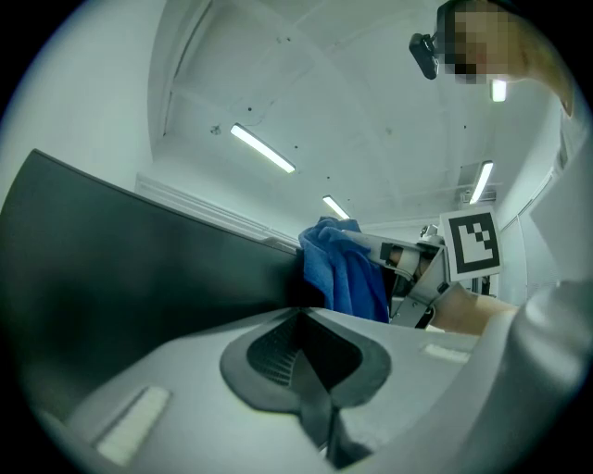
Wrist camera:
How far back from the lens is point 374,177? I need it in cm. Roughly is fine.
274cm
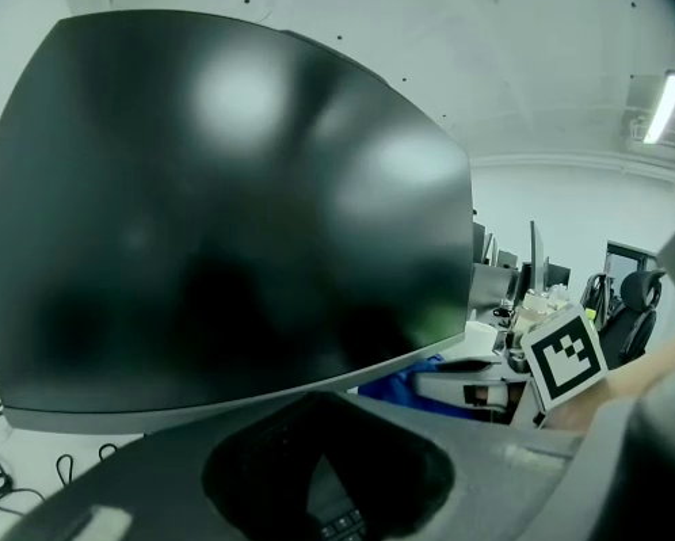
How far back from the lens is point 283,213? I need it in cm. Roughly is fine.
14cm
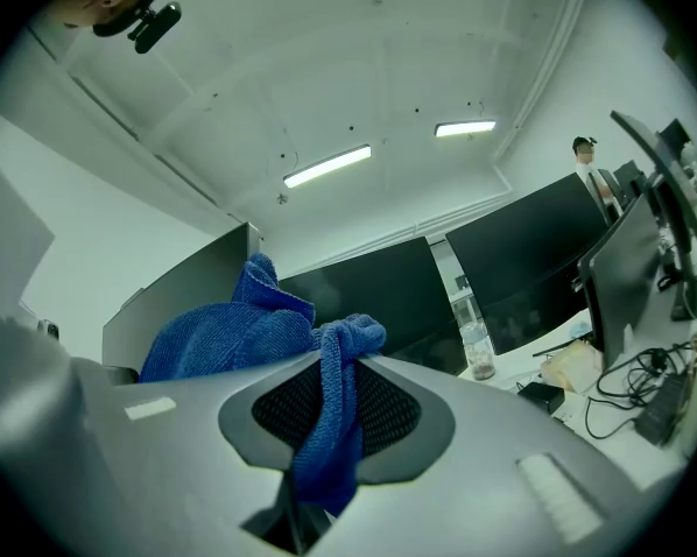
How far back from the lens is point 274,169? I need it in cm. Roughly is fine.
235cm
